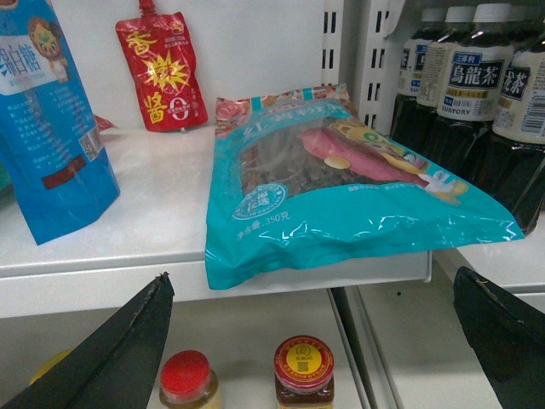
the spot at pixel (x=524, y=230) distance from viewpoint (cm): 34.0
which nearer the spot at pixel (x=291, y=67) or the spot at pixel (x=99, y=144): spot at pixel (x=99, y=144)
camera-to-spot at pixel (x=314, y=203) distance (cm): 22.9
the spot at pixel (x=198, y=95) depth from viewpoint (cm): 49.2
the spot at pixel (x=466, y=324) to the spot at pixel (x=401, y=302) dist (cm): 56.8
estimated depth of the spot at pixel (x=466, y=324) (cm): 9.3
